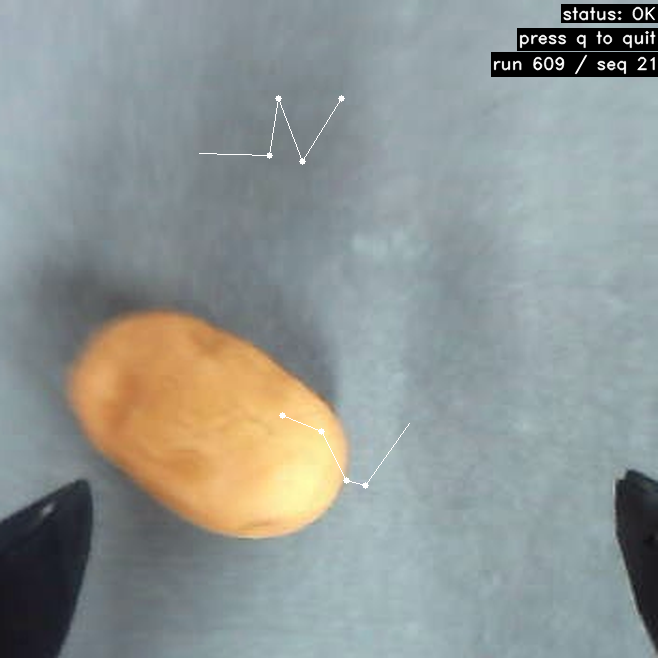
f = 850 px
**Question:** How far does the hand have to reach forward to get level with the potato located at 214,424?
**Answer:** About 0.122 meters.

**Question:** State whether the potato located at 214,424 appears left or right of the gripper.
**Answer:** Left.

